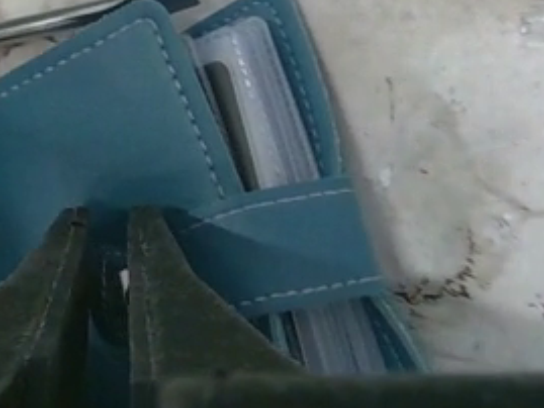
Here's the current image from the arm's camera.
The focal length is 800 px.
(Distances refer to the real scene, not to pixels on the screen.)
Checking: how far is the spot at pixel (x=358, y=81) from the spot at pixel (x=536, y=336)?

A string stretched from the spot at pixel (x=358, y=81) to the spot at pixel (x=536, y=336) would measure 4.8 cm.

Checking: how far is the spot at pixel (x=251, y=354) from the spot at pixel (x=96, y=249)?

A string stretched from the spot at pixel (x=251, y=354) to the spot at pixel (x=96, y=249) would measure 6.1 cm.

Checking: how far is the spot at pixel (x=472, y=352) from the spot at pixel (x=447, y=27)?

A string stretched from the spot at pixel (x=472, y=352) to the spot at pixel (x=447, y=27) would measure 5.2 cm.

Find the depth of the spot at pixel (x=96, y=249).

Seen from the camera, the spot at pixel (x=96, y=249) lies at a depth of 13.7 cm.

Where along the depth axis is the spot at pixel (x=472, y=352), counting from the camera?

The range from the camera to the spot at pixel (x=472, y=352) is 13.5 cm.

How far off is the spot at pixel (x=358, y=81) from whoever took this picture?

The camera is separated from the spot at pixel (x=358, y=81) by 13.5 cm.

